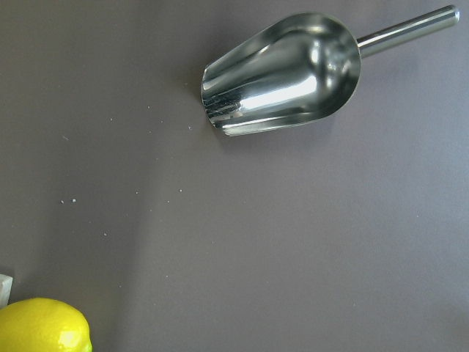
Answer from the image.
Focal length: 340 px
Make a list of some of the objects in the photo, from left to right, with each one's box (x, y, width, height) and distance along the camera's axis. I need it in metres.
1. yellow lemon: [0, 298, 92, 54]; 0.282 m
2. metal scoop: [202, 5, 257, 131]; 0.316 m

